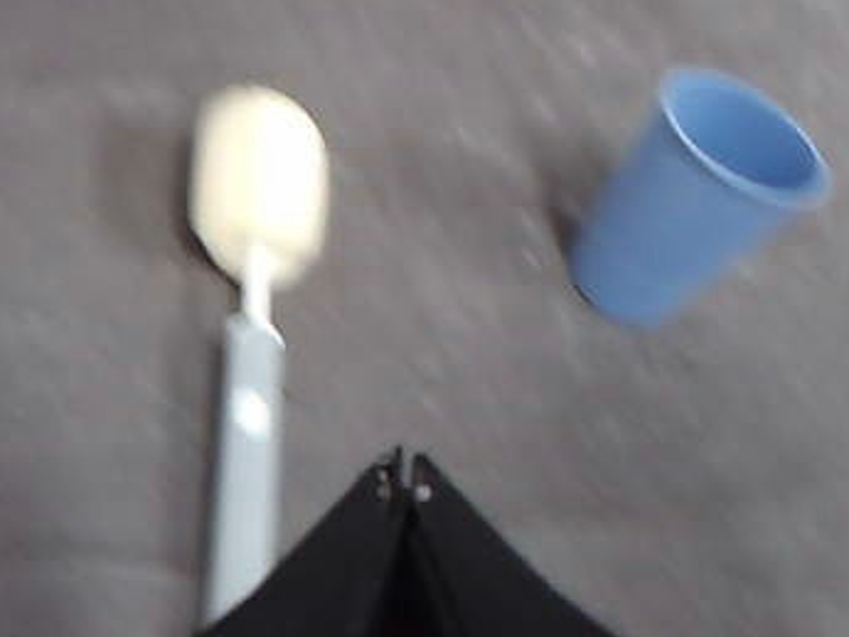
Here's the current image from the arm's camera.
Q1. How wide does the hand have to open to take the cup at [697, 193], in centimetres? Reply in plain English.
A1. From the image, the width of the cup at [697, 193] is estimated at 7.0 centimetres.

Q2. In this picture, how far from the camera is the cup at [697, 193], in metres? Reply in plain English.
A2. Measured from the camera, the cup at [697, 193] is 0.471 metres away.

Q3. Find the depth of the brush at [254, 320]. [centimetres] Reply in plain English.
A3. Seen from the camera, the brush at [254, 320] lies at a depth of 42.7 centimetres.

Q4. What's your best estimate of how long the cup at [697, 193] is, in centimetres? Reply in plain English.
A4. Taking its longest dimension, the cup at [697, 193] measures about 12.5 centimetres.

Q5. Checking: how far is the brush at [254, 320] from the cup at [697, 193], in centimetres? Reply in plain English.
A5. distance from the brush at [254, 320] to the cup at [697, 193] is roughly 19.3 centimetres

